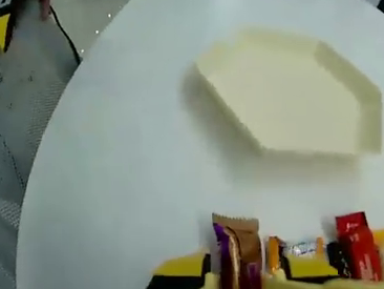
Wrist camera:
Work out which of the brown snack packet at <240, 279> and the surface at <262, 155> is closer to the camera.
The brown snack packet at <240, 279>, I think.
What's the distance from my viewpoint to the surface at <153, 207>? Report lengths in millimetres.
Roughly 155 millimetres from the viewpoint.
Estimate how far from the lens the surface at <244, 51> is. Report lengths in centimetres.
Estimated at 25.7 centimetres.
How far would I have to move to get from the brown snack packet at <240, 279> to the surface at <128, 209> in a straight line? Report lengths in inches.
They're about 3.6 inches apart.
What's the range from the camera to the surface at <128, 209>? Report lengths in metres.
I'd say 0.155 metres.
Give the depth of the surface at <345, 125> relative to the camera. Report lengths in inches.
It's about 7.5 inches away.
